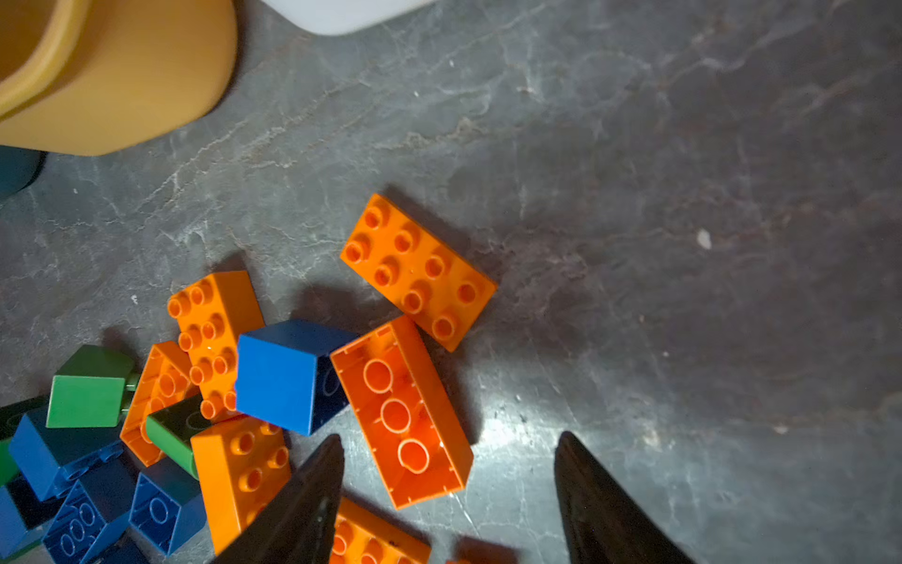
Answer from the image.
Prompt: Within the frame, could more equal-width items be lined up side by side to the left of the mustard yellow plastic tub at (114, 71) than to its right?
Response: no

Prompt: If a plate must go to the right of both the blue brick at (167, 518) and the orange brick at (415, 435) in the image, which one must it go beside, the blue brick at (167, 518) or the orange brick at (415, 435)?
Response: the orange brick

